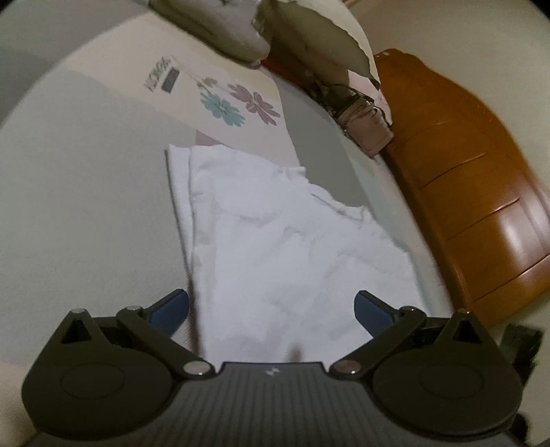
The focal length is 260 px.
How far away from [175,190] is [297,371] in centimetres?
16.4

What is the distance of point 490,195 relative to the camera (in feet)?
2.383

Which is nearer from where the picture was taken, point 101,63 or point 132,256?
point 132,256

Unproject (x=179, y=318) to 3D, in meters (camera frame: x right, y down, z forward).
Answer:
(-0.047, 0.045, 0.118)

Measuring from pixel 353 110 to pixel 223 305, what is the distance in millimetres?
803

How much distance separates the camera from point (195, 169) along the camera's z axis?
0.207m

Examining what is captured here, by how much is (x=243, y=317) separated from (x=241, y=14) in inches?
25.23

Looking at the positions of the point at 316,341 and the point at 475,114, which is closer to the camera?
the point at 316,341

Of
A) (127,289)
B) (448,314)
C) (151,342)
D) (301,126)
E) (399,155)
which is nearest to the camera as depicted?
(151,342)

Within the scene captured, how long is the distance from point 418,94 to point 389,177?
655 millimetres

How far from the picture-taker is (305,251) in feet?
0.832

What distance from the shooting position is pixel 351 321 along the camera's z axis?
24.9 cm

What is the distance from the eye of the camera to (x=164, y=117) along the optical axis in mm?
216

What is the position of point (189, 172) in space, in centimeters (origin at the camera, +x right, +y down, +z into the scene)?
(-7.1, -4.9, 20.4)

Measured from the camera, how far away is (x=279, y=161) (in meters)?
0.339

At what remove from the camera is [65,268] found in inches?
4.02

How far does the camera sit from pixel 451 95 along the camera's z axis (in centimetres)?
97.2

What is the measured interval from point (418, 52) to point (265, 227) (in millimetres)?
1978

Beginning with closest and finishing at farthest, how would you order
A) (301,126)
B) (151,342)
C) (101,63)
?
(151,342) → (101,63) → (301,126)

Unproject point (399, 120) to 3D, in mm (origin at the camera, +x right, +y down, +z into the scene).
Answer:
(653, -573, 1119)

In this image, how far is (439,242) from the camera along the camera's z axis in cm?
81.0

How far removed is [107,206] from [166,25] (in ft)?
1.419

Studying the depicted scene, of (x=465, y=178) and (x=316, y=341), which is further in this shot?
(x=465, y=178)
